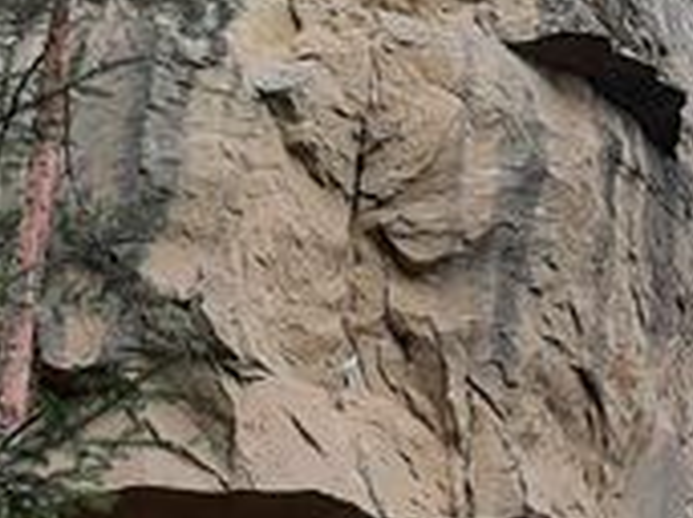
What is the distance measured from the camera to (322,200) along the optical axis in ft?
40.7

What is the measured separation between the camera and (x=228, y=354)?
11532 mm

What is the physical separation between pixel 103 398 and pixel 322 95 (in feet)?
24.6

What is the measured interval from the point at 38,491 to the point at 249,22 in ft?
26.2

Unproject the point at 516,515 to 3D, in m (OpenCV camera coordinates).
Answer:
(1.09, 1.64, 12.15)

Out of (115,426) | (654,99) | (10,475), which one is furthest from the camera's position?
(654,99)

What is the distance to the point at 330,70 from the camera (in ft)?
41.6

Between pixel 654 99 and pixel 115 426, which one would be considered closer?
pixel 115 426

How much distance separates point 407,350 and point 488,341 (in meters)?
0.53

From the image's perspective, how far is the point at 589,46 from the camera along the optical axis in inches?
540

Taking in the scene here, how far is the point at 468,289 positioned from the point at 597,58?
7.67 ft

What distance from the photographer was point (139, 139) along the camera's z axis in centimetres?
1193

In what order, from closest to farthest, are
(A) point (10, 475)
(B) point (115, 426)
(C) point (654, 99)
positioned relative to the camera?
(A) point (10, 475) → (B) point (115, 426) → (C) point (654, 99)

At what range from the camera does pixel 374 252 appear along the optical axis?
494 inches

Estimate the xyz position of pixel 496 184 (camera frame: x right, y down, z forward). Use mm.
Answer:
(1010, -503, 12809)

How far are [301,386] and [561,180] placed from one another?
254 centimetres

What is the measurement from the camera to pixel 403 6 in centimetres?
1354

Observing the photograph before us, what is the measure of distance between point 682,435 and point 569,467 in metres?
1.38

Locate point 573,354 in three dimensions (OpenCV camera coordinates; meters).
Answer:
(1.52, 0.64, 12.76)

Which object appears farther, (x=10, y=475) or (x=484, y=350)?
(x=484, y=350)

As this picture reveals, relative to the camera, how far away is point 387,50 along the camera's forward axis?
13002 mm

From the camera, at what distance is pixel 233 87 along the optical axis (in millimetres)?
12265
